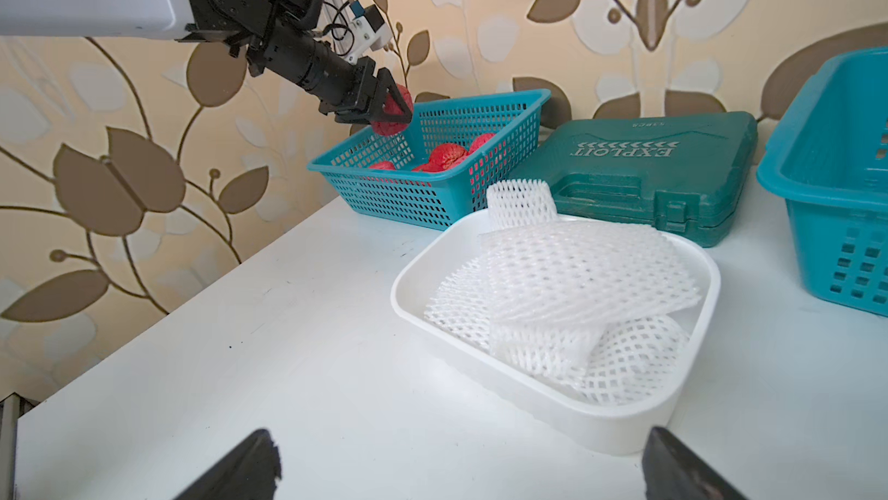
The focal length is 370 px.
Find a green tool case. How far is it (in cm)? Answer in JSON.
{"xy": [652, 171], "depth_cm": 38.4}
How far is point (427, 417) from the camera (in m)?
0.300
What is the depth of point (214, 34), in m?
0.387
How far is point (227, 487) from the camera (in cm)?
7.7
